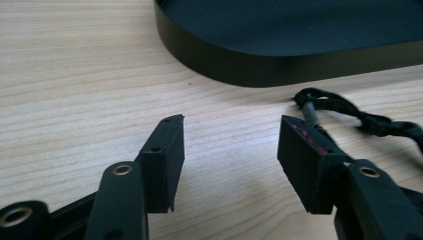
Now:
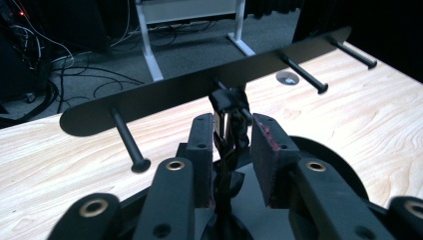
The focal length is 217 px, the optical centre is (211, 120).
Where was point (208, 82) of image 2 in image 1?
moved
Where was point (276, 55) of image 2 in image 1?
moved
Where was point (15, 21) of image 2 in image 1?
out of view
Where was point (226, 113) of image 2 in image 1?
moved
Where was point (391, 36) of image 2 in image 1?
out of view
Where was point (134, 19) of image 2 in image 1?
out of view
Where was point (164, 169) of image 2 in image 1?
on the gripper
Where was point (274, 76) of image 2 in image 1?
out of view
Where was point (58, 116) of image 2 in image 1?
out of view
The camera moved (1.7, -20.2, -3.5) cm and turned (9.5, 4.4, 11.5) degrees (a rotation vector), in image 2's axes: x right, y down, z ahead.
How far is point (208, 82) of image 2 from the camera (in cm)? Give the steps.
Same point in image 1: it moved, so can't triangulate
Depth ≈ 14.3 cm
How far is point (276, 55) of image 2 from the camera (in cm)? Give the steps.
Same point in image 1: it moved, so can't triangulate
Depth ≈ 16.5 cm
